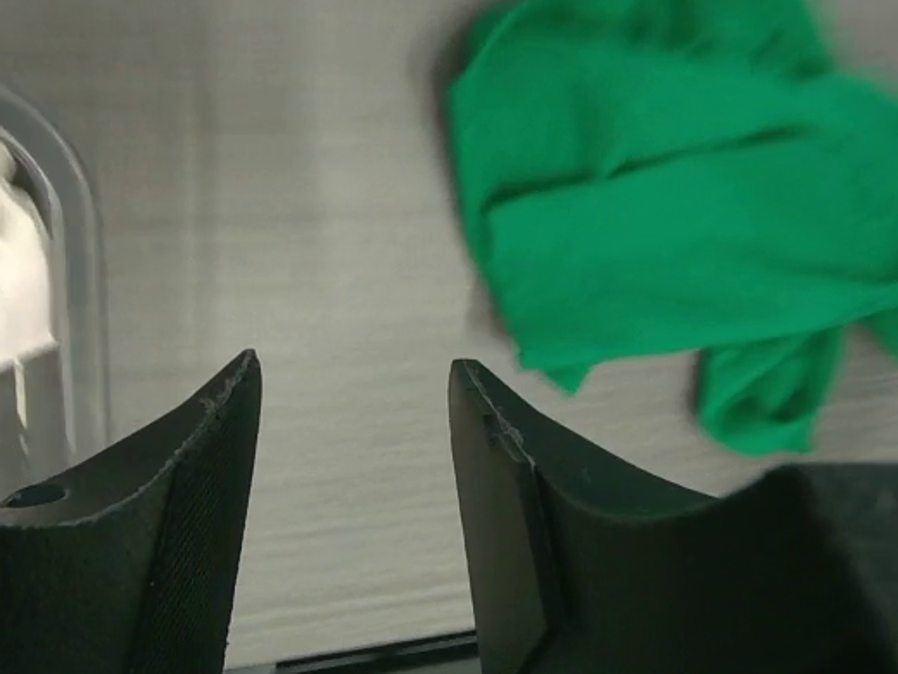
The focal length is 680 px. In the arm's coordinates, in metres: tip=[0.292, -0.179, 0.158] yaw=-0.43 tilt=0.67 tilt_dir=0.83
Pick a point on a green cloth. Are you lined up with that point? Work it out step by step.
Green cloth: at (681, 182)
Where the gripper would land if lowered straight down: (281, 247)
Gap right in the image ≈ 0.166 m
Gap up in the image ≈ 0.027 m
Image right, in the arm's axes = (cos(yaw), sin(yaw)) = (cos(-0.43), sin(-0.43)) = (0.909, -0.417)
Image up, in the arm's axes = (-sin(yaw), cos(yaw)) = (0.417, 0.909)
Move = gap right · image right + gap up · image up = 0.166 · (0.909, -0.417) + 0.027 · (0.417, 0.909) = (0.162, -0.045) m
Goal = tip + move = (0.292, -0.179) + (0.162, -0.045) = (0.454, -0.224) m
Length of the move = √(0.162² + (-0.045)²) = 0.168 m
Lined up (within 0.02 m)? 0.168 ≥ 0.02, so no
